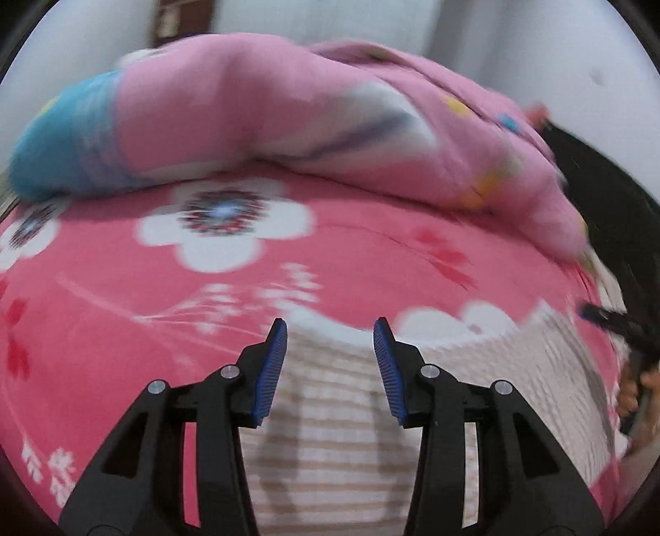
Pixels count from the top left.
Camera-to-quilt at (256,107) range? Answer in m. -> 0.306 m.
Is the bed sheet at (371,264) further away from the camera than the spot at pixel (197,329)? True or false? -> True.
Which is the closer of the two, the spot at pixel (385,471) or the spot at pixel (239,70)? -> The spot at pixel (385,471).
The spot at pixel (162,377) or the spot at pixel (425,199), farther from camera? -> The spot at pixel (425,199).
